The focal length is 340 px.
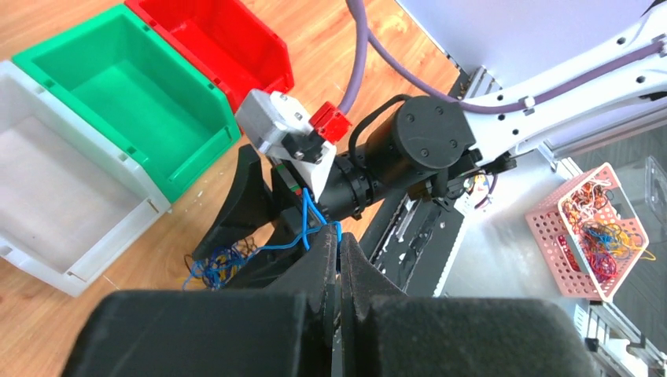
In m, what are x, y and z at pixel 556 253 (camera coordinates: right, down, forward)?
(0.440, 0.124, 0.682)

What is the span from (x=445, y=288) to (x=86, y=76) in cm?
58.0

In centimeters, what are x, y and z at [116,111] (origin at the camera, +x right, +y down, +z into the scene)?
(-26.3, -9.4, 39.6)

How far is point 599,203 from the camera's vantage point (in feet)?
2.588

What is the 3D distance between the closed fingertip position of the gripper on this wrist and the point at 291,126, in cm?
8.5

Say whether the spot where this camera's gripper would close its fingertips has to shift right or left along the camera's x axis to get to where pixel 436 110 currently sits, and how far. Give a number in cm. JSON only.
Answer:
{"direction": "right", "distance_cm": 7.2}

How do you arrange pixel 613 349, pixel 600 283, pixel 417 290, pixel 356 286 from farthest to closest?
1. pixel 613 349
2. pixel 600 283
3. pixel 417 290
4. pixel 356 286

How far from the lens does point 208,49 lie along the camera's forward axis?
0.476 m

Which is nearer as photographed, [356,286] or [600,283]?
[356,286]

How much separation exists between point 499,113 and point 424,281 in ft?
1.068

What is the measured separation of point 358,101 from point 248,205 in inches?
14.15

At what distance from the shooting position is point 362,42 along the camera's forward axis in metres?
0.208

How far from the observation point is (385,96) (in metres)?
0.621

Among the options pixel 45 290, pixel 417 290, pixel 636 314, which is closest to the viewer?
pixel 45 290

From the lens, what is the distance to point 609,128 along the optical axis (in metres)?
0.759

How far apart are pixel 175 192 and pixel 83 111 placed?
0.364 feet

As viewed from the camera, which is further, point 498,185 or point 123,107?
point 498,185

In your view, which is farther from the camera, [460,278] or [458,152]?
[460,278]

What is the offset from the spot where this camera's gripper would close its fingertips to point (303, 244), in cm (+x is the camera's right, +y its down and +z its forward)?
(-2.5, 1.9, 9.1)

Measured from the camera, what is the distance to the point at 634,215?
800mm

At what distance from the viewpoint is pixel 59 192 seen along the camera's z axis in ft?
1.149

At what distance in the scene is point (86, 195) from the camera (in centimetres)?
36.1

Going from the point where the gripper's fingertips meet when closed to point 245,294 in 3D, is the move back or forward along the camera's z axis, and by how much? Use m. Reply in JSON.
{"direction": "back", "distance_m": 0.115}

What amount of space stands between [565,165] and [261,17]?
2.650 feet

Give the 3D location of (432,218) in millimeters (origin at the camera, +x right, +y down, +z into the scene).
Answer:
(163, 47, 592)

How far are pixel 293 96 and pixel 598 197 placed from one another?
0.742 metres

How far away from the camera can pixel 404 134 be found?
23.5 cm
